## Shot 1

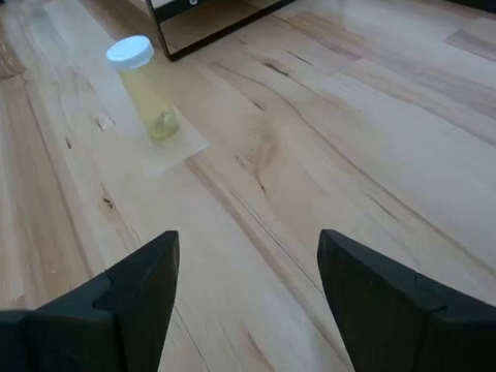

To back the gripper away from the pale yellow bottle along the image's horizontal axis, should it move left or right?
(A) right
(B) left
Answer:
A
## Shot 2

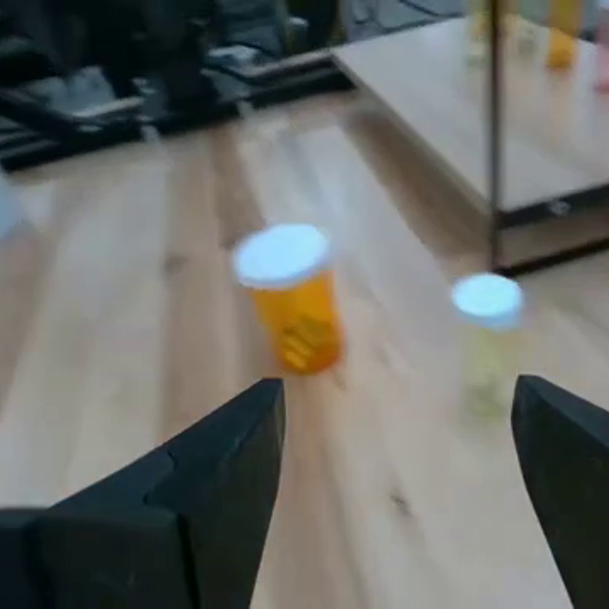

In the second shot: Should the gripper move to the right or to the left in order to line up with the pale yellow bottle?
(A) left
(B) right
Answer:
B
